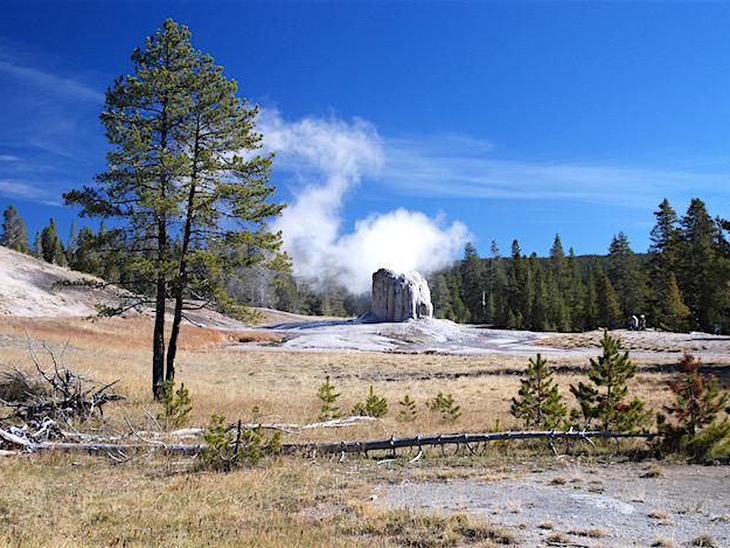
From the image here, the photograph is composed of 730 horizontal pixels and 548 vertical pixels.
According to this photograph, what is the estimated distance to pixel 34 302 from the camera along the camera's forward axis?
187 feet

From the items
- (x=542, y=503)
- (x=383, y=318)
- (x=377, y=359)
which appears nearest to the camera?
(x=542, y=503)

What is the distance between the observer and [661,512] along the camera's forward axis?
7640mm

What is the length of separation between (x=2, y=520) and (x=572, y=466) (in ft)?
31.3

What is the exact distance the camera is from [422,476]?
10383mm

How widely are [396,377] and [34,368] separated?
1803cm

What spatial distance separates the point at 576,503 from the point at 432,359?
1405 inches

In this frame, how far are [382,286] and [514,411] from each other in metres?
52.3

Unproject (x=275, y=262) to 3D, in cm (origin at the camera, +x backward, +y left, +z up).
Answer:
(-1794, 286, 37)

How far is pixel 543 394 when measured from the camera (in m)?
14.9

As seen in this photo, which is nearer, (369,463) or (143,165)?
(369,463)

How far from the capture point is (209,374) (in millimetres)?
30509

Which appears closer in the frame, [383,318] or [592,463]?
[592,463]

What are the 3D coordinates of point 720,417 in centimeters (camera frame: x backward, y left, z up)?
(-1592, -1014, -411)

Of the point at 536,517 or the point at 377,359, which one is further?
the point at 377,359

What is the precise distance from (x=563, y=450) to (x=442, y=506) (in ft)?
18.0

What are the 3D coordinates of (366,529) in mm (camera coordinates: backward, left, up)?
(-7172, -15, -3260)

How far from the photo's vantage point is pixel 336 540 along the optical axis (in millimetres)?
6548

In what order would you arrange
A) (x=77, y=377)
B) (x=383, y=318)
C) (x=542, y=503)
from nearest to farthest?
(x=542, y=503), (x=77, y=377), (x=383, y=318)

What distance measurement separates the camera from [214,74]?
17.8 metres

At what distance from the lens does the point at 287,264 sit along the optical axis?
1810 cm

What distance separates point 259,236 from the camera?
17.9 m

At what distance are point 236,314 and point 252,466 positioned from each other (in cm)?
796
